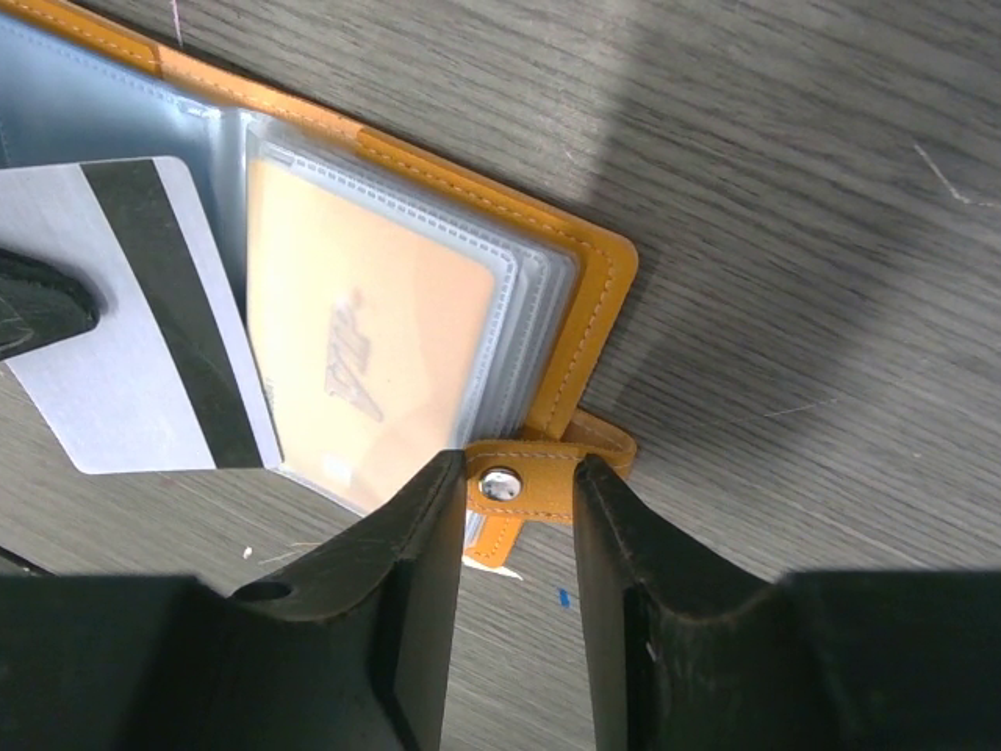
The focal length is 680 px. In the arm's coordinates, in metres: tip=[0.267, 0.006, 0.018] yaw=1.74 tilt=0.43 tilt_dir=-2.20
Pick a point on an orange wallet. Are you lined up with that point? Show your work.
Orange wallet: at (566, 434)
Going straight down, the gripper lands at: (514, 465)
Gap right in the picture ≈ 0.010 m
Gap up in the picture ≈ 0.006 m
Picture right, in the arm's axes = (cos(yaw), sin(yaw)) = (cos(1.74), sin(1.74)) = (-0.168, 0.986)
Picture up, in the arm's axes = (-sin(yaw), cos(yaw)) = (-0.986, -0.168)
Move = gap right × picture right + gap up × picture up = 0.010 × (-0.168, 0.986) + 0.006 × (-0.986, -0.168) = (-0.008, 0.009) m
Target = tip + move = (0.267, 0.006) + (-0.008, 0.009) = (0.259, 0.015) m
Length of the move = √((-0.008)² + 0.009²) = 0.012 m
Lined up (within 0.02 m)? 0.012 < 0.02, so yes
